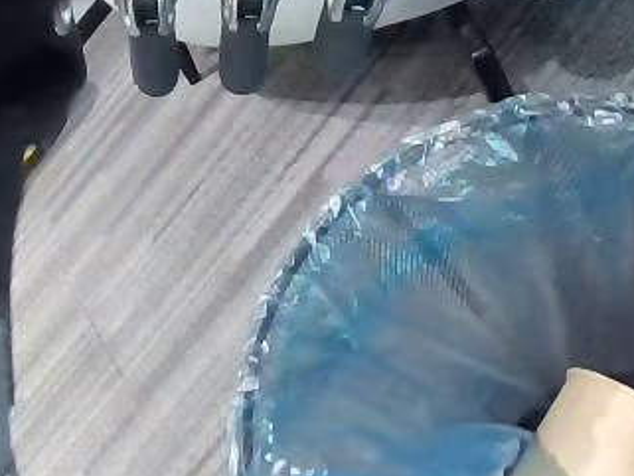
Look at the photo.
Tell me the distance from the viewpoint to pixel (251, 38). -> The range from the camera to pixel (251, 38) is 0.159 m.
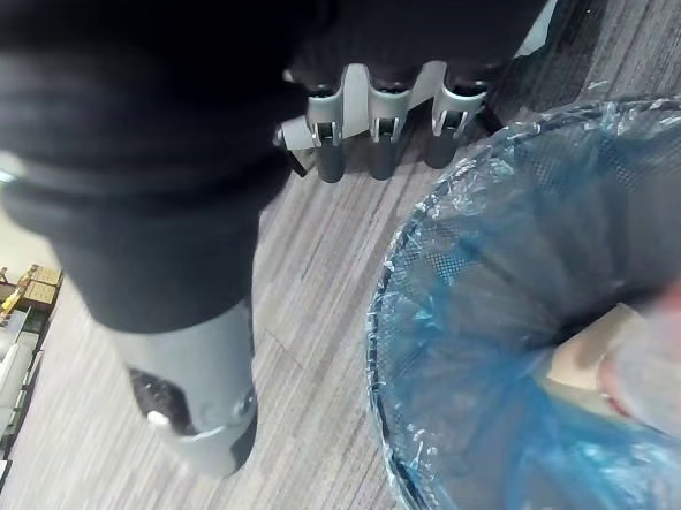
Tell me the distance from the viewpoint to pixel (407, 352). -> The range from the camera to pixel (407, 352) is 0.234 m.
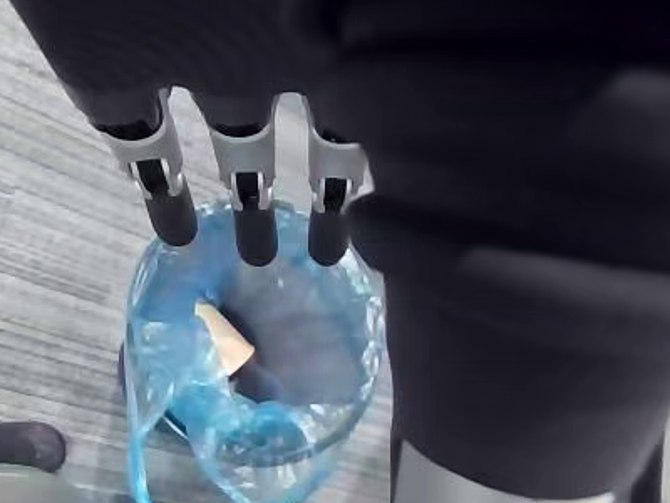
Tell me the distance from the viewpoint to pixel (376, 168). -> The range from the camera to pixel (376, 168) is 0.068 m.
